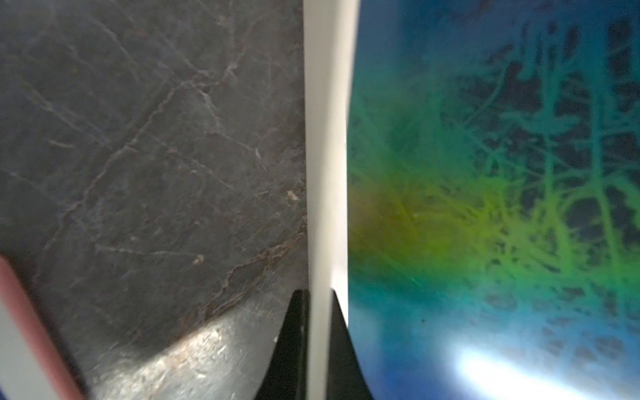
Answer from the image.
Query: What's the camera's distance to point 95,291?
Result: 0.076 m
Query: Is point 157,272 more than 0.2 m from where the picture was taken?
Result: No
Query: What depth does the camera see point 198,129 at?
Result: 0.087 m
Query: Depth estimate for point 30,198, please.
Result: 0.067 m
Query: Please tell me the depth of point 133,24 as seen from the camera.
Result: 0.075 m
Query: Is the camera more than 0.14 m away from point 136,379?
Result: No
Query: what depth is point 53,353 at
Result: 0.072 m
